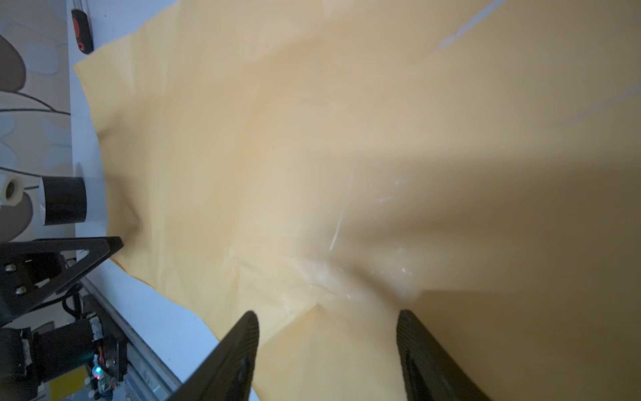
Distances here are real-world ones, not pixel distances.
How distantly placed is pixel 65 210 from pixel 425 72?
0.625 m

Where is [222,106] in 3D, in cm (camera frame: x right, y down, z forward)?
(-8.2, -6.5, 17.5)

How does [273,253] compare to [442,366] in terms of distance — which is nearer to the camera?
[442,366]

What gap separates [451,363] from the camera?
63 mm

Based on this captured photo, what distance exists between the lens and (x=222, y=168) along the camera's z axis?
6.97 inches

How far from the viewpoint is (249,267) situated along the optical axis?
0.166m

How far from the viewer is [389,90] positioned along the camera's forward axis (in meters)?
0.107

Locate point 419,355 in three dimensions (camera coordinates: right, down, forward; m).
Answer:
(0.029, 0.048, 0.071)

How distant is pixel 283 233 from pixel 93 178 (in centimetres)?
47.9

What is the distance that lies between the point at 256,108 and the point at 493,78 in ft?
0.435

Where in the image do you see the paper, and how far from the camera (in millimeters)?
(326, 274), 133 millimeters

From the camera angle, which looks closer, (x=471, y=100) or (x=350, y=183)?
(x=471, y=100)

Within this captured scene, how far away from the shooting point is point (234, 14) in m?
0.166

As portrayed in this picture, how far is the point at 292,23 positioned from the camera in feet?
0.448

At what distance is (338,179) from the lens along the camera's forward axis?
4.88 inches

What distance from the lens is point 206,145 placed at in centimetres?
18.9

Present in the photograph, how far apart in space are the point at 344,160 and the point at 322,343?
0.342 feet

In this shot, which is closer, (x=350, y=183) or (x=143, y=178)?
(x=350, y=183)
